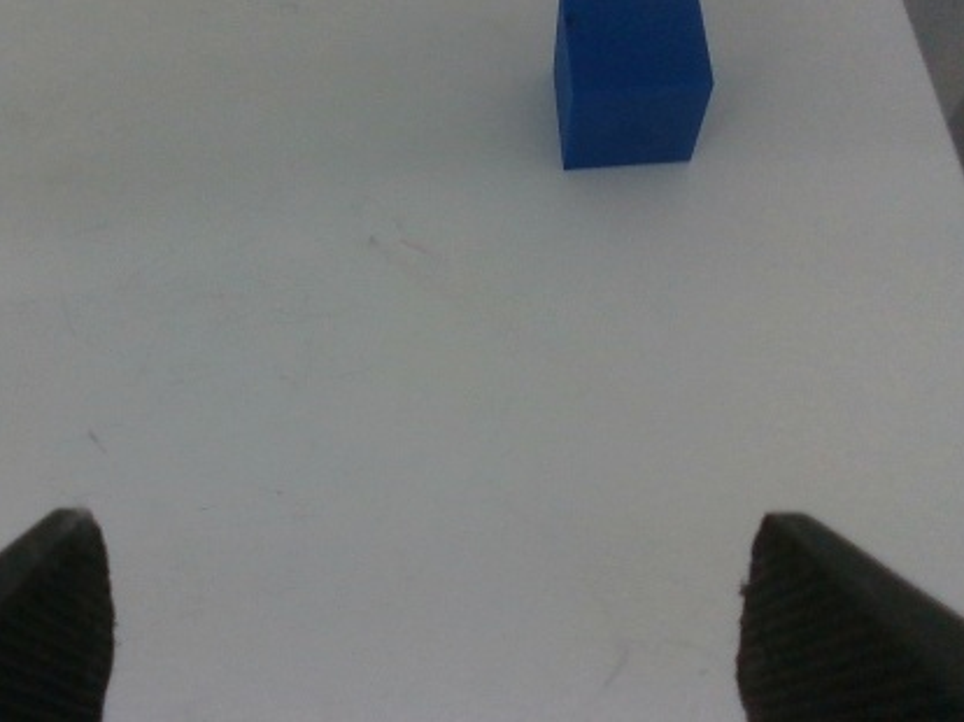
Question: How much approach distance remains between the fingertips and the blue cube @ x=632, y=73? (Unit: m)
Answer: 0.291m.

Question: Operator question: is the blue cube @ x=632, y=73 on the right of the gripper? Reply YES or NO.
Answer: YES

